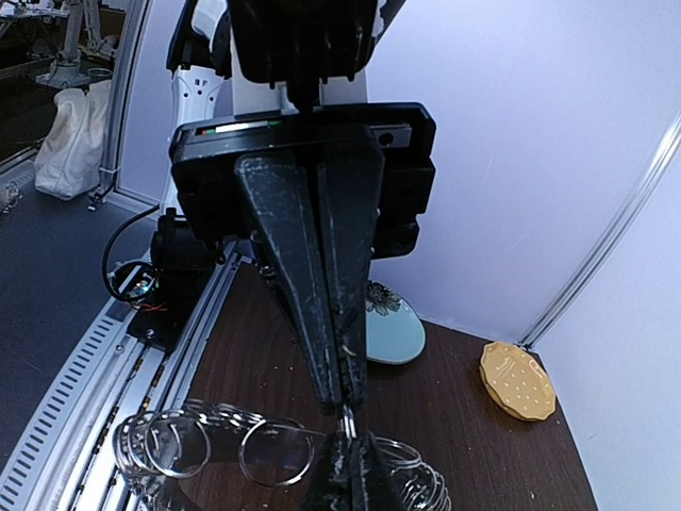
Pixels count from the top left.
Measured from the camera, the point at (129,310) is 0.432 m away.
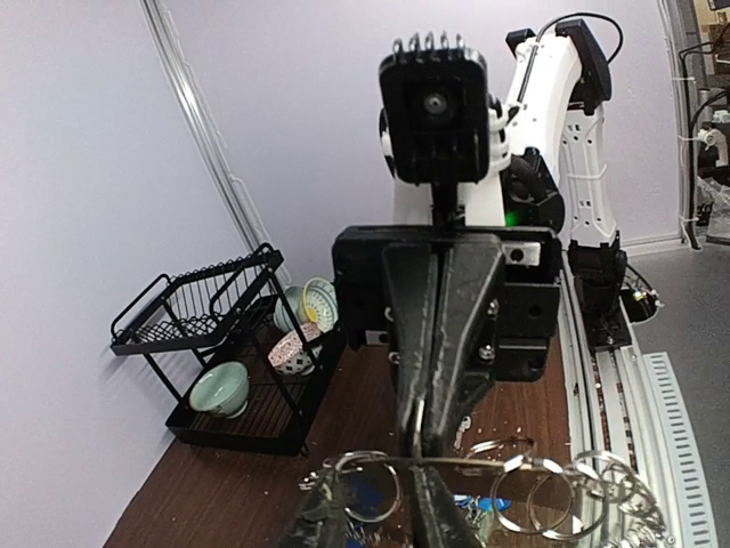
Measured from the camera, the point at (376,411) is 0.570 m away.
